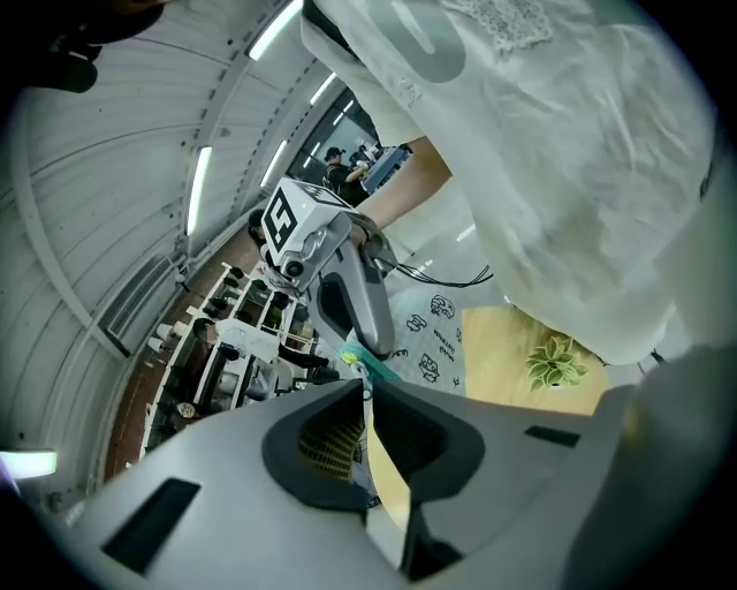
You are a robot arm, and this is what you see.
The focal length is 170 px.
**Question:** Give the depth of the surface at column 222, row 214 relative to the camera. [metres] Leave out the unit.
**Answer:** 3.05

**Question:** For this image, is the surface at column 311, row 337 less than 3.9 metres away from the camera?
**Answer:** Yes.

**Question:** Depth check: which is nearer the camera, the surface at column 463, row 277 or the surface at column 244, row 232?
**Answer:** surface at column 463, row 277

**Question:** quick check: the surface at column 218, row 350 or the surface at column 220, row 209 closer to cam?
**Answer:** surface at column 218, row 350

